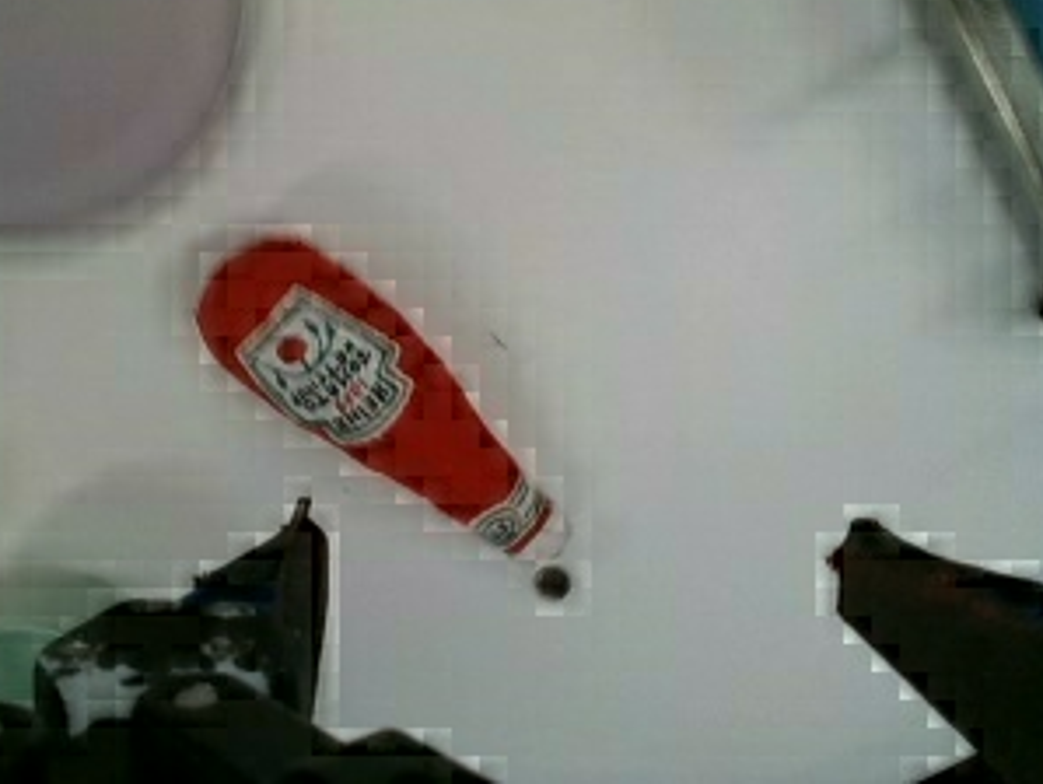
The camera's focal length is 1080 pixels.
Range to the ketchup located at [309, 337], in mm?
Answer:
about 439 millimetres
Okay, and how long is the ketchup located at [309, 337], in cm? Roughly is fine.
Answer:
about 19 centimetres
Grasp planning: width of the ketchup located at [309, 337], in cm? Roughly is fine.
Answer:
about 6 centimetres
